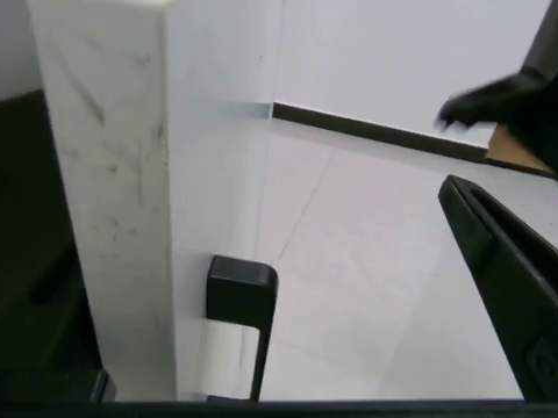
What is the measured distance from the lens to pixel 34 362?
0.212 feet

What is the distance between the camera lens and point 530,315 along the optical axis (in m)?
0.08

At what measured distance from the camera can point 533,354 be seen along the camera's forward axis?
83 millimetres

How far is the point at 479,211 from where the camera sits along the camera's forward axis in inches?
4.00

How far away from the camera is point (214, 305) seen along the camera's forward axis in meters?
0.11

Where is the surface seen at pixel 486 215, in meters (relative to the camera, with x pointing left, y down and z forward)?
(-0.055, 0.002, 0.100)

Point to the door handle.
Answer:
[240,289]

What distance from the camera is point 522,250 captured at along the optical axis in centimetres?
8.8

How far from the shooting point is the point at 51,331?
69mm

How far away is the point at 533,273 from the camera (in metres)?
0.08
